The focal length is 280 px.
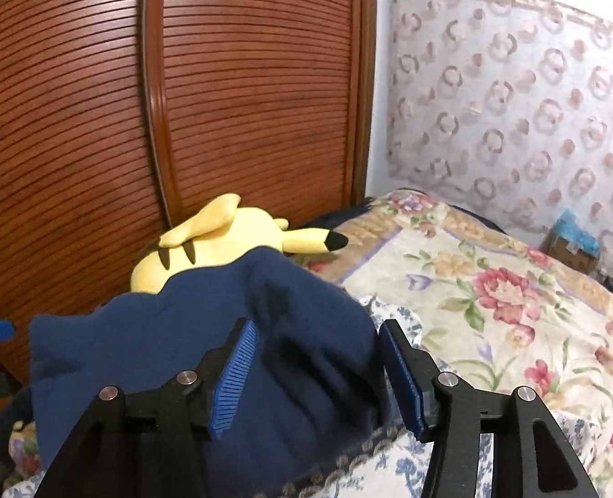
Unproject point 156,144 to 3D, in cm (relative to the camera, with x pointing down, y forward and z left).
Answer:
(-22.9, 52.3, 33.2)

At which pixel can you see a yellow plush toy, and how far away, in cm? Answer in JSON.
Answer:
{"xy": [215, 241], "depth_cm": 59.8}

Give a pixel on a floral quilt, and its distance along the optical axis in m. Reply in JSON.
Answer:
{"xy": [483, 296], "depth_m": 0.712}

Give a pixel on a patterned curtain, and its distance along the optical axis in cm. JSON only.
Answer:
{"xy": [529, 110], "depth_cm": 106.3}

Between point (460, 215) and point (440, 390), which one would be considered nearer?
point (440, 390)

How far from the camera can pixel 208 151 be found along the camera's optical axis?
0.633 m

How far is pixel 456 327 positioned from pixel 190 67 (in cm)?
89.7

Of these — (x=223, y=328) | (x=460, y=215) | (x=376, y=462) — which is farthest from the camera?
(x=460, y=215)

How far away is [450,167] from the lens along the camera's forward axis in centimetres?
161.6

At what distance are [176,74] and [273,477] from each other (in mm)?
681

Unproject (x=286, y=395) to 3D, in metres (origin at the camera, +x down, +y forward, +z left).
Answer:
(0.078, 0.133, 0.011)

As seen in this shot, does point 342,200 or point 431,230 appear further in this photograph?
point 342,200

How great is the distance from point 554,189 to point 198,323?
1848mm

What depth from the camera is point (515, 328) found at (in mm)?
595

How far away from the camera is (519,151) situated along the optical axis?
122.2cm

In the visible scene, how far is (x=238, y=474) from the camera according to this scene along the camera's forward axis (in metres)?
0.109

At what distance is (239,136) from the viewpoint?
67.6cm

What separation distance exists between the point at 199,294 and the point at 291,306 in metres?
0.075

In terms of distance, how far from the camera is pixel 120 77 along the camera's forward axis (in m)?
0.413

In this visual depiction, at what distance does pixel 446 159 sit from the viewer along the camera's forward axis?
1609 millimetres
